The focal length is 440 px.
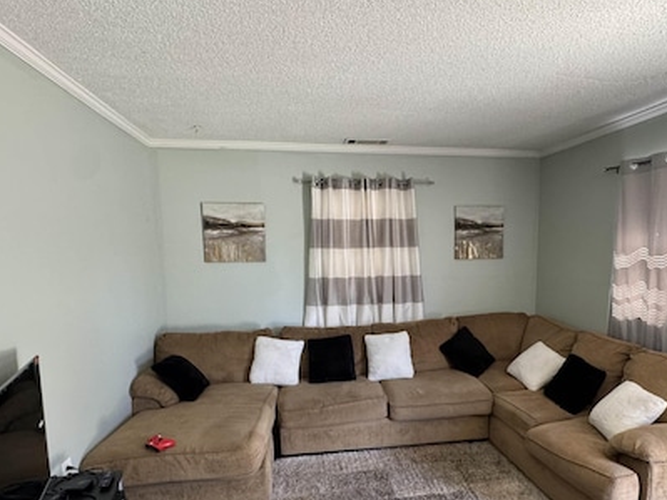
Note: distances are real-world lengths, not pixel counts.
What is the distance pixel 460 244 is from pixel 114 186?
117 inches

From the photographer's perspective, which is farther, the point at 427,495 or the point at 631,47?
the point at 427,495

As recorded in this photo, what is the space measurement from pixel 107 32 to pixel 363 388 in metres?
2.61

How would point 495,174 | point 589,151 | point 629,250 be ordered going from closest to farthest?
point 629,250 < point 589,151 < point 495,174

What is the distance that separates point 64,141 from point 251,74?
3.41 ft

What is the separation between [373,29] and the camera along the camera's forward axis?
6.33ft

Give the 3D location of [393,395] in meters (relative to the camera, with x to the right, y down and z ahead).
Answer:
(0.47, 1.13, 3.23)

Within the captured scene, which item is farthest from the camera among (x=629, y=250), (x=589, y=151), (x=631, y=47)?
(x=589, y=151)

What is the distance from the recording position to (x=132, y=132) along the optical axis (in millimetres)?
3563

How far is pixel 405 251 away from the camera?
414cm

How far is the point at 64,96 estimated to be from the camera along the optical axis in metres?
2.59

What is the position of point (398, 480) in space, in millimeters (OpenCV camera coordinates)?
(439, 1544, 2722)

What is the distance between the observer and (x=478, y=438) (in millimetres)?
3228

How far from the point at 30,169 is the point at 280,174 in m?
2.15

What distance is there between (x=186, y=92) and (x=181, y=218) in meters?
1.52

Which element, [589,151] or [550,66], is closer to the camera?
[550,66]

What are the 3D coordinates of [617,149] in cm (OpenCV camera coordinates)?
(222, -77, 327)

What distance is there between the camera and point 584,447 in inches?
84.1

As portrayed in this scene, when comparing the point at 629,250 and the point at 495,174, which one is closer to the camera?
the point at 629,250

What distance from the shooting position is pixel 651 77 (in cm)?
238

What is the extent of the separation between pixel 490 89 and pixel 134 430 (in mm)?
2926

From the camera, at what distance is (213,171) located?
13.5 feet

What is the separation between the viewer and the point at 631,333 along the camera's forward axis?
294cm
